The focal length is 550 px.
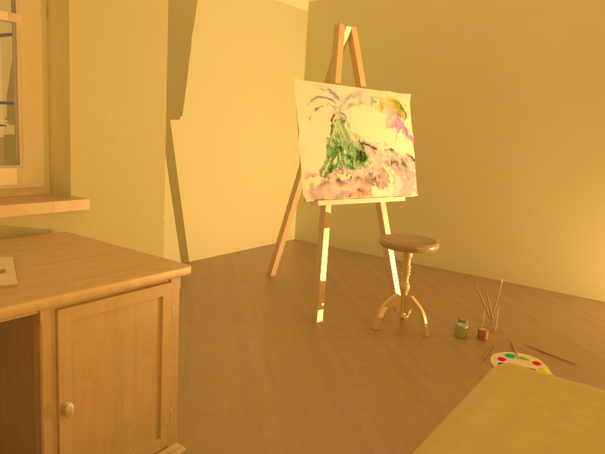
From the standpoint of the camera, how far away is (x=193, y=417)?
2.18m

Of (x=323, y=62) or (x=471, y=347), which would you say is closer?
(x=471, y=347)

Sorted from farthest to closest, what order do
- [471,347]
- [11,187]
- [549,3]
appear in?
[549,3], [471,347], [11,187]

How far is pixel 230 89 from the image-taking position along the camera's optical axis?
185 inches

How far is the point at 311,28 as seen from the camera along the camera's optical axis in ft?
17.8

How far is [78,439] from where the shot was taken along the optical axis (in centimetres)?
146

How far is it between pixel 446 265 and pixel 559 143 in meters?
1.37

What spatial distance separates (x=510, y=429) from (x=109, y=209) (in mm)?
1667

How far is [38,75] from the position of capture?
6.69 ft

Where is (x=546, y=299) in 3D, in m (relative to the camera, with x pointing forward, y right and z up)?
(4.16, 1.84, -0.54)

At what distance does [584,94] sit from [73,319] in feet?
13.2

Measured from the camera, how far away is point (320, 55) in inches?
212

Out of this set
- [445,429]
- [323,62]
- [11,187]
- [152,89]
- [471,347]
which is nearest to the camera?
[445,429]

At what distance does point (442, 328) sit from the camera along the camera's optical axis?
3.38 metres

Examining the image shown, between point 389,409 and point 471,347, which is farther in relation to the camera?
point 471,347

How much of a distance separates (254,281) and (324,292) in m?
0.90

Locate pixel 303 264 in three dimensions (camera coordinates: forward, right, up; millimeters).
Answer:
(4755, 5, -324)

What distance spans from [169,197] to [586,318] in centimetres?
315

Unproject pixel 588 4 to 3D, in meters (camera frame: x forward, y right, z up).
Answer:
(4.03, 2.10, 1.64)

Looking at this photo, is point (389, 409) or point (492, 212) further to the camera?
point (492, 212)

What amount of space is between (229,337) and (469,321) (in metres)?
1.56

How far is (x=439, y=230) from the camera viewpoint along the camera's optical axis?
489 centimetres

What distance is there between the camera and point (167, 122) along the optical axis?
165 inches
